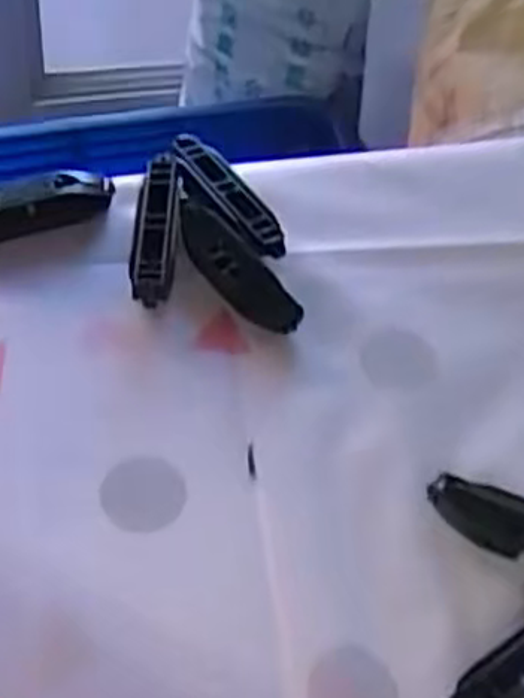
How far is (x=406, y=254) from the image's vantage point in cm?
47.3

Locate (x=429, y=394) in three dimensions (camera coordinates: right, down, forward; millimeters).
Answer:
(68, 18, 431)

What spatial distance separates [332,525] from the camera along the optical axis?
1.293 ft

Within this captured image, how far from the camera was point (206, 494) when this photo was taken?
404 millimetres

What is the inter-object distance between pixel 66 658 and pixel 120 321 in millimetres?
143

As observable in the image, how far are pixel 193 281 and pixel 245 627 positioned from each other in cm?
15.0

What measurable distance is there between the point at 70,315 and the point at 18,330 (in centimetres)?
2.3

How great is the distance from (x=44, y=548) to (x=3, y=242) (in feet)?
0.48

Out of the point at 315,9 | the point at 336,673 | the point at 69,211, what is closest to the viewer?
the point at 336,673

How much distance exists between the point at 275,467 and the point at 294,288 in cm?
8.4

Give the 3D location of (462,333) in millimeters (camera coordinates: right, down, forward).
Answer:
(85, -7, 449)

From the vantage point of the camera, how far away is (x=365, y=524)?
1.295 feet

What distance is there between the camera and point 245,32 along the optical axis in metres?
0.99

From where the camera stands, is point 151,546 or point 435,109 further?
point 435,109

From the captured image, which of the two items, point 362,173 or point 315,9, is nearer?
point 362,173

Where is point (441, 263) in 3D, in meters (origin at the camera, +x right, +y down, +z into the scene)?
(0.080, -0.039, 0.471)

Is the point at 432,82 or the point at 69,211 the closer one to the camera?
the point at 69,211

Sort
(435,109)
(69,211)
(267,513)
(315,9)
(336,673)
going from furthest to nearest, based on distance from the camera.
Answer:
(315,9)
(435,109)
(69,211)
(267,513)
(336,673)

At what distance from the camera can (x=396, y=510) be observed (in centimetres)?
39.9

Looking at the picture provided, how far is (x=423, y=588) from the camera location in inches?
15.04

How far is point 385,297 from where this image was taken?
1.488 feet

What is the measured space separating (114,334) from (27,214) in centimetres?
7.1

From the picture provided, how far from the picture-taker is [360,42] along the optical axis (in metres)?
0.93
